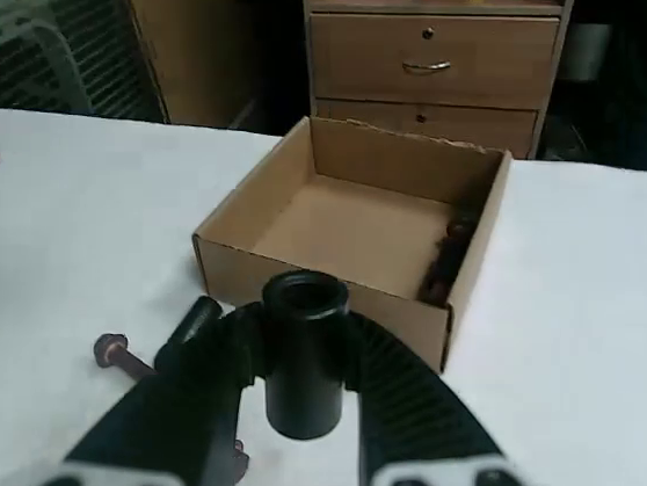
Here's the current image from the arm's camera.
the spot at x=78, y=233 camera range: 0.388 metres
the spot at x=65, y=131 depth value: 0.513 metres
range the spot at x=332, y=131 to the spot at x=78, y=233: 0.204 metres
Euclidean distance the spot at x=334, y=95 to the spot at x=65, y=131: 0.803 metres
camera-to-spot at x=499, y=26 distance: 1.023 metres
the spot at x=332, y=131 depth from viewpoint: 0.400 metres
